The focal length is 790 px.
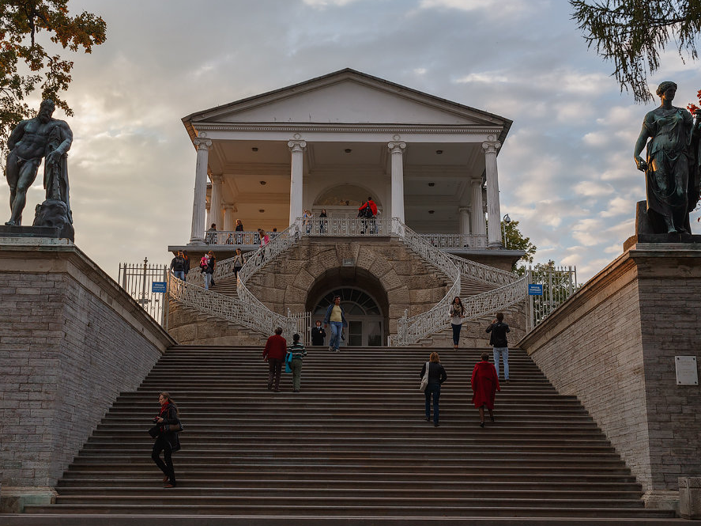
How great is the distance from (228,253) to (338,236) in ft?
16.4

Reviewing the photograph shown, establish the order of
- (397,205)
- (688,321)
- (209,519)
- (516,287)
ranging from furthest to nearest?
(397,205) > (516,287) > (688,321) > (209,519)

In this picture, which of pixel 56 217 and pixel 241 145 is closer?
pixel 56 217

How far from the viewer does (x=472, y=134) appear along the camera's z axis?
32.1 m

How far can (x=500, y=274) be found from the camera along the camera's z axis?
84.4 feet

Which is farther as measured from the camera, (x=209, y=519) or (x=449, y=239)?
(x=449, y=239)

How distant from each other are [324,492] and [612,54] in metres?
6.55

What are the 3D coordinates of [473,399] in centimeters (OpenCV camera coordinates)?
(204, 225, 1305)

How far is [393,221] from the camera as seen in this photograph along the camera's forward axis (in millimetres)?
27392

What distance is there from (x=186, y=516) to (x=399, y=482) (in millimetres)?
2994

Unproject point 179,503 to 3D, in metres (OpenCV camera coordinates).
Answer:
(-2.19, 3.06, 10.08)

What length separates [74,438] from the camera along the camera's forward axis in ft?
37.7

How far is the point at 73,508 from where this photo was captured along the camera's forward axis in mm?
9947

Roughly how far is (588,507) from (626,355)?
240cm

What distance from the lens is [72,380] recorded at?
37.4ft

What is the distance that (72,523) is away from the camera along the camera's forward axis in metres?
9.23

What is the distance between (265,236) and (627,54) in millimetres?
20781

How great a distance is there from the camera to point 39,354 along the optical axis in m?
10.8

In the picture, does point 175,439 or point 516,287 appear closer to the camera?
point 175,439

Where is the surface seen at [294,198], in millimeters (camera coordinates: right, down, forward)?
(-2173, -2512, 30550)

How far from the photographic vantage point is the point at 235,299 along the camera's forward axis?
22126 millimetres

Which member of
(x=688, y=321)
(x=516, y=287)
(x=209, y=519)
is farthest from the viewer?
(x=516, y=287)

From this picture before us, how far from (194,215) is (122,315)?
56.1ft
